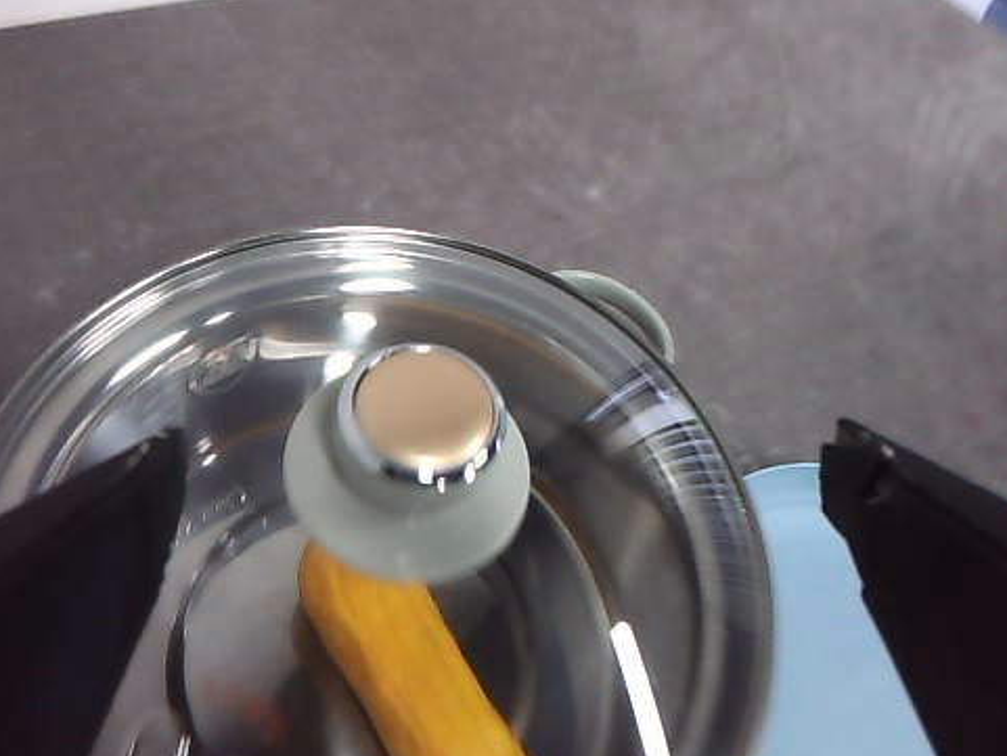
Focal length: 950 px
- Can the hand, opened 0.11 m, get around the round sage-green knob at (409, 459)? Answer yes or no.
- yes
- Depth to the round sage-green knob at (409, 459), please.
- Maybe 24.7 cm.
